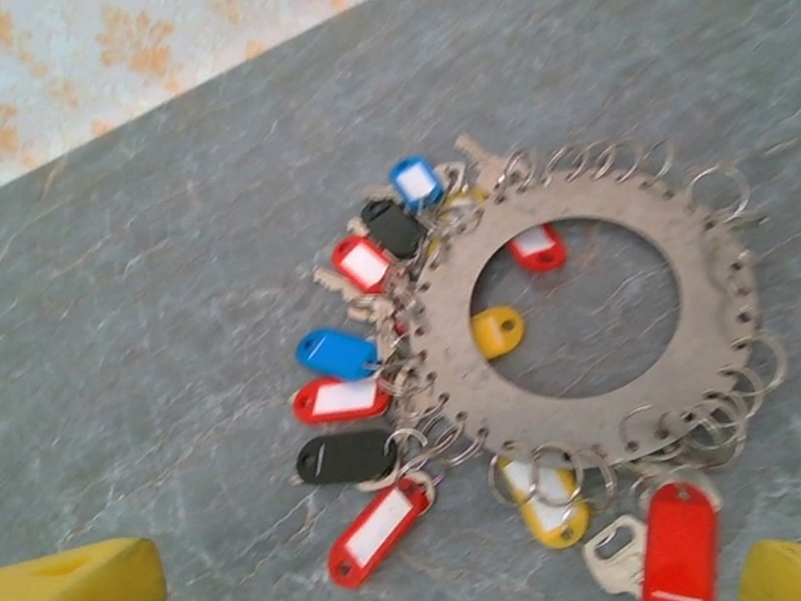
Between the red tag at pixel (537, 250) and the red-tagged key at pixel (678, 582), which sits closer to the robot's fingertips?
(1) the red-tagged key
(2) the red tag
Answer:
1
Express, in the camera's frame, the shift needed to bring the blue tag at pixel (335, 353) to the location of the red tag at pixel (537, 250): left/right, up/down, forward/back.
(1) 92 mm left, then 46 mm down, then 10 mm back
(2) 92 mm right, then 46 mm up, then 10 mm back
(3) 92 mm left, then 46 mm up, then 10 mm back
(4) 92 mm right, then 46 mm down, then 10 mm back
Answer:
2
